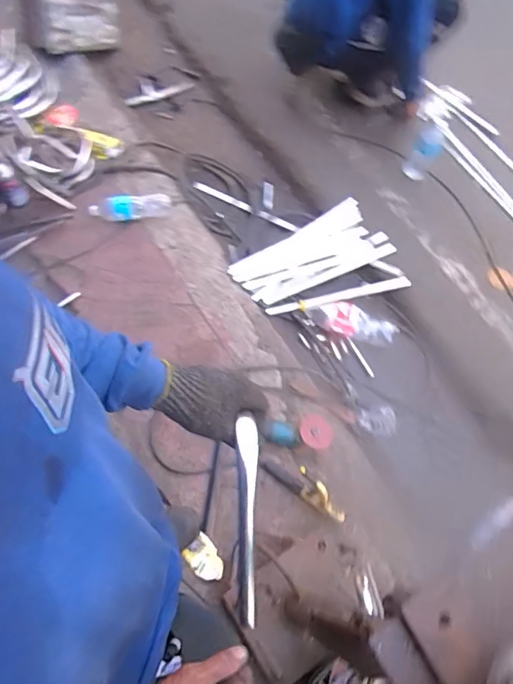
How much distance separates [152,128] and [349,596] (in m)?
1.740

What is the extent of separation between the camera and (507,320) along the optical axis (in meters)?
1.766

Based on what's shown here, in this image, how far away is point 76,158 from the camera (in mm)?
1663

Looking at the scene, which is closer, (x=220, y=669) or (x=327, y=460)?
(x=220, y=669)

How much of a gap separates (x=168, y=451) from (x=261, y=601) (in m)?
0.453

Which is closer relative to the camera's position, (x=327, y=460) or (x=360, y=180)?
(x=327, y=460)

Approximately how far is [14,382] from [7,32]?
6.445 feet

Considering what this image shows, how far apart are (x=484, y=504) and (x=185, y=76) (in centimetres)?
192.2

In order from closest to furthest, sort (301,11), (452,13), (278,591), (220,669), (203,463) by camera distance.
(220,669)
(278,591)
(203,463)
(452,13)
(301,11)

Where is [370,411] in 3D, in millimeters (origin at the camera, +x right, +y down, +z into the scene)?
(363, 221, 1604)

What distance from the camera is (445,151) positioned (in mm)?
1957

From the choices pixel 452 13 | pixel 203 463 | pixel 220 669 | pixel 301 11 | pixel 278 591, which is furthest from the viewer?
pixel 301 11

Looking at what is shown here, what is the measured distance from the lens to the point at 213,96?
205.7 cm

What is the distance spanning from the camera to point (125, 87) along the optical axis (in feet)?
6.805

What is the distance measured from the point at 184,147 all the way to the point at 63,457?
5.994ft

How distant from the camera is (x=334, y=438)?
1458 millimetres

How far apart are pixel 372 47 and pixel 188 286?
1.014m

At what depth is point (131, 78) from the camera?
206.1cm

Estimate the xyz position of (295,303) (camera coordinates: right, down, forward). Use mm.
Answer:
(134, -132, 1716)

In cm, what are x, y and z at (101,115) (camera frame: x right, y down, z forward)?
(-55.8, -81.9, 181.4)

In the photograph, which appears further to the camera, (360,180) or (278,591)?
(360,180)

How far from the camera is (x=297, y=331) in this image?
171.7 cm

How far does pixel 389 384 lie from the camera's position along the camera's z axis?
171.5 cm
